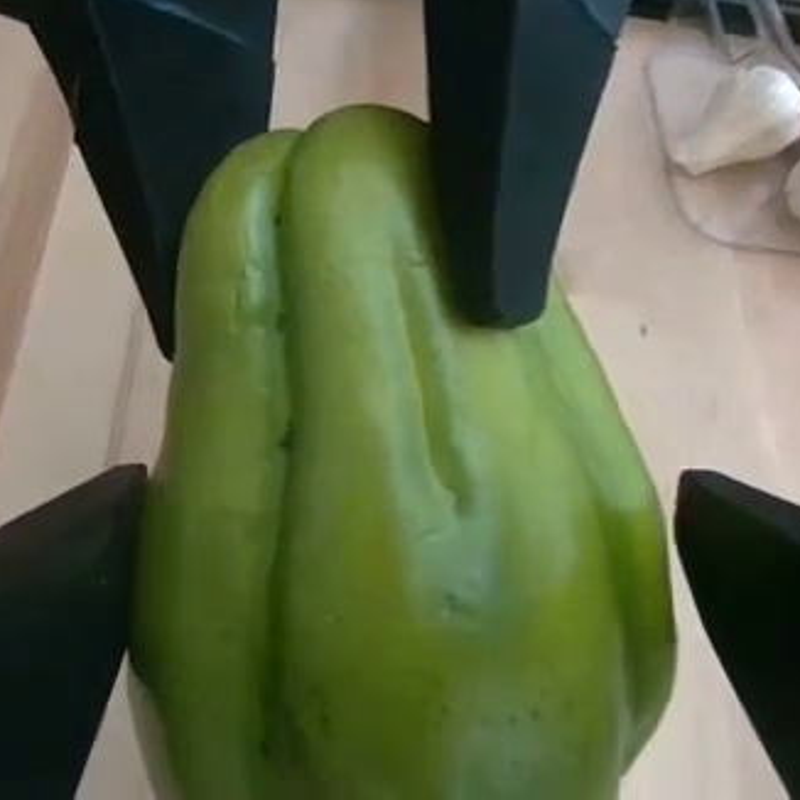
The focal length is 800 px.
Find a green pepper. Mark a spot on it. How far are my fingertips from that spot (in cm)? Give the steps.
Where the fingertips would meet: at (430, 497), depth ~ 10.9 cm
Green pepper: at (406, 631), depth ~ 8.0 cm
Ahead = object depth - fingertip depth = 8.0 - 10.9 = -2.9 cm
Right of the fingertips ~ -0.5 cm
Down from the fingertips ~ 0.9 cm
Straight-line distance = sqrt(ahead**2 + right**2 + down**2) = sqrt((-2.9)**2 + (-0.5)**2 + 0.9**2) = 3.1 cm
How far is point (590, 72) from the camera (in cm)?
8.7
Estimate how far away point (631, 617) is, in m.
0.09
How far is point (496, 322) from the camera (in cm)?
8.6
